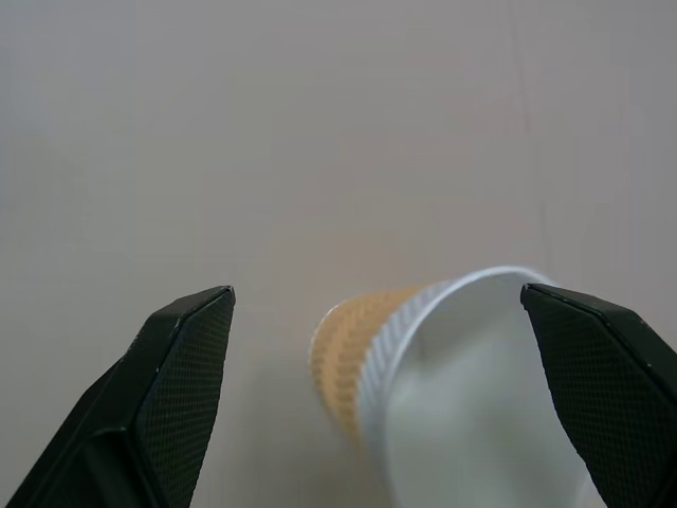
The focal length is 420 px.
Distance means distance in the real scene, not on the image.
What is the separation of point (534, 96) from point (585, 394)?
219mm

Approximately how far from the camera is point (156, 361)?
0.063m

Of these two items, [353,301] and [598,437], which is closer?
[598,437]

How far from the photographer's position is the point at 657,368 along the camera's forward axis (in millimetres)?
61

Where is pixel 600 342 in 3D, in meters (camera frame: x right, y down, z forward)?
(0.046, 0.015, 0.071)

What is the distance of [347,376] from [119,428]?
89 mm

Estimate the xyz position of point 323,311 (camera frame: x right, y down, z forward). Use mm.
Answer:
(-4, 25, 182)

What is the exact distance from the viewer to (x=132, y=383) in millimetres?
60

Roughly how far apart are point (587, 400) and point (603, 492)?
1.5 centimetres

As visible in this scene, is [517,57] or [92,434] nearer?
[92,434]

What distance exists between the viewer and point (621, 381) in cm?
6.6

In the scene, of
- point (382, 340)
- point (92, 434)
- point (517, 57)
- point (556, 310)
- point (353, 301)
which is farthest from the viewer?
point (517, 57)

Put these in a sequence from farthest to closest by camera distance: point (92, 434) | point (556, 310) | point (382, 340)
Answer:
point (382, 340) → point (556, 310) → point (92, 434)

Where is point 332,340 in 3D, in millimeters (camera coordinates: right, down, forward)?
(0, 32, 156)

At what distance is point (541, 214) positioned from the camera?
0.242 m

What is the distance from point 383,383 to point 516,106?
0.648 feet

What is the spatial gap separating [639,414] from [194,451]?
0.073 metres

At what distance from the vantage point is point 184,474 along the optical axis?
0.069 metres

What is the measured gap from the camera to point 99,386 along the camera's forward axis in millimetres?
61

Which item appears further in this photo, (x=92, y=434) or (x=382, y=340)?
(x=382, y=340)

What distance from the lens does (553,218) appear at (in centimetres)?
24.6

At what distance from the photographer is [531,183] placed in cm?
24.0

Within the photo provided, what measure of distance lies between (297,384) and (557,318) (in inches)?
4.10
